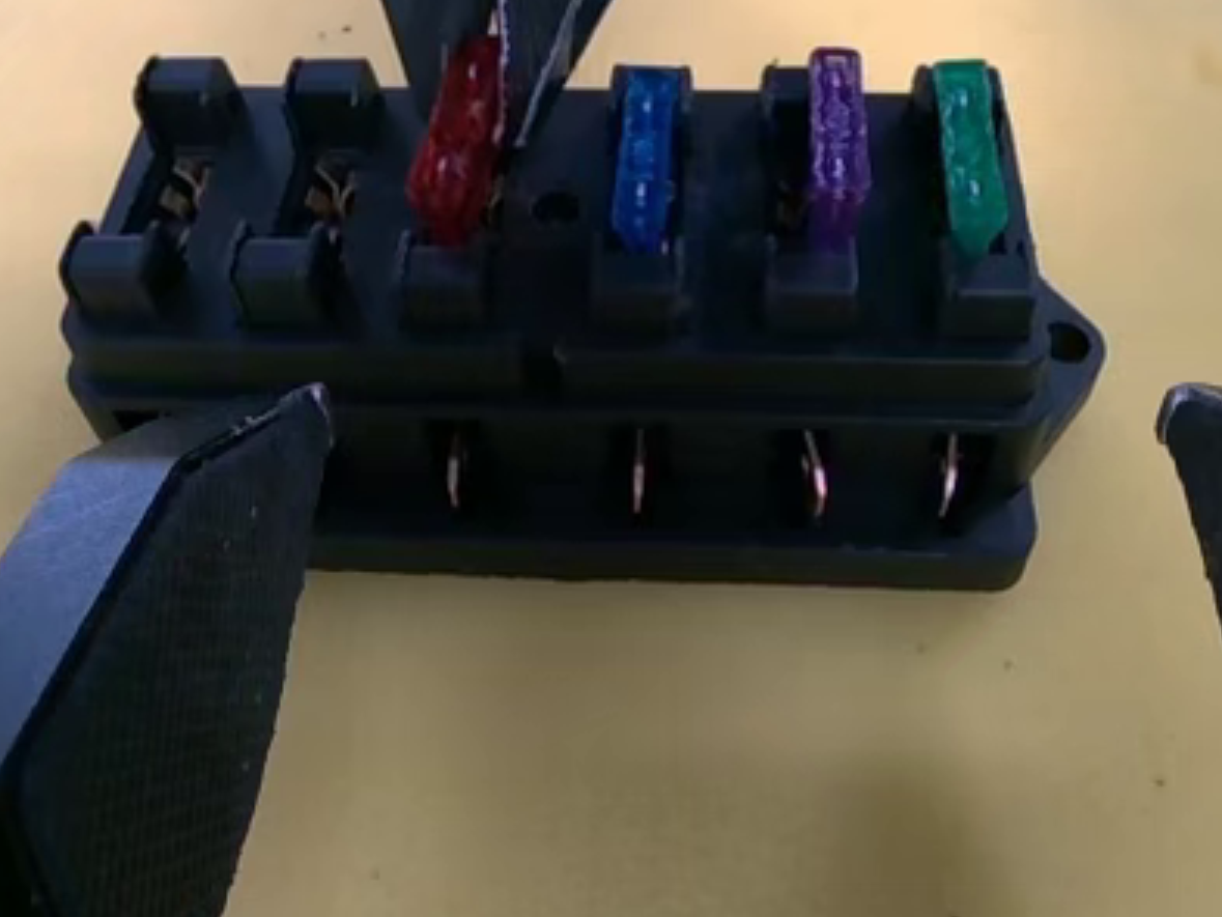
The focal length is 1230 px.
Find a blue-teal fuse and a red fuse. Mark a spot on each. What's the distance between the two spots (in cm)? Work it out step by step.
Blue-teal fuse: pixel (651, 91), depth ≈ 12.1 cm
Red fuse: pixel (452, 178), depth ≈ 11.0 cm
Difference across the image ≈ 2.1 cm
Depth difference = 12.1 - 11.0 = 1.1 cm
Straight-line distance = √(difference across the image² + depth difference²) = √(2.1² + 1.1²) = 2.4 cm
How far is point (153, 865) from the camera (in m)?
0.069
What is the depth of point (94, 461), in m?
0.077
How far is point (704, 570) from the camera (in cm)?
12.9
